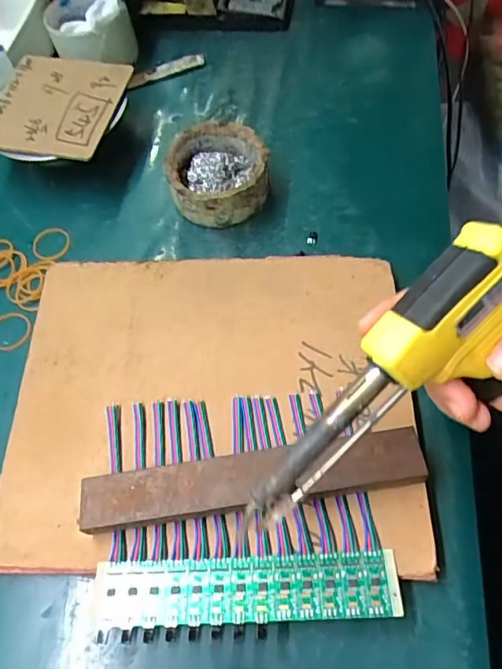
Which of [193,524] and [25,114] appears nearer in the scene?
[193,524]

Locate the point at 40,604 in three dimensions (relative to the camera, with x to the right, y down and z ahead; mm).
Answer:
(-124, 159, 301)

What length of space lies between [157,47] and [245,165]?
0.971ft

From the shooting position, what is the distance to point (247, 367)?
0.345 m

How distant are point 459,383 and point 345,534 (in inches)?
4.30

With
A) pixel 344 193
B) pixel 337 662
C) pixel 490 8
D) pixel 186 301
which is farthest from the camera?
pixel 490 8

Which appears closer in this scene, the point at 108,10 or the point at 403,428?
the point at 403,428

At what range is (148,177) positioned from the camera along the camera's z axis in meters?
0.477

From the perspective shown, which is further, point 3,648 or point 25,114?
point 25,114

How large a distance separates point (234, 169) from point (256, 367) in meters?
0.186

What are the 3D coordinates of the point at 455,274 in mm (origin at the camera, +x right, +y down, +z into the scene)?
(90, -26, 224)

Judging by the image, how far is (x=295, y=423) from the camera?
31.9cm

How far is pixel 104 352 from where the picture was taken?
36.0cm

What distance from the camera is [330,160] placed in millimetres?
456

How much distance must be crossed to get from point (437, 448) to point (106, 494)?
0.199 m

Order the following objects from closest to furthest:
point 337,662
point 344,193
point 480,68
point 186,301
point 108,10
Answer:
point 337,662 < point 186,301 < point 344,193 < point 108,10 < point 480,68

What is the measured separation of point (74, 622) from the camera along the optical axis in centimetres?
29.5

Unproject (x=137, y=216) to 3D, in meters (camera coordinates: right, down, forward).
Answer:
(-0.101, -0.106, 0.455)

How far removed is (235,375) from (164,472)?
0.263ft

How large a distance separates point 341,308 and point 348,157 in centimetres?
17.5

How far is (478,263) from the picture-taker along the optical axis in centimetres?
22.1

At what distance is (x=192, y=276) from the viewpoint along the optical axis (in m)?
0.383

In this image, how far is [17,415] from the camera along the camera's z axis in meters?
0.342
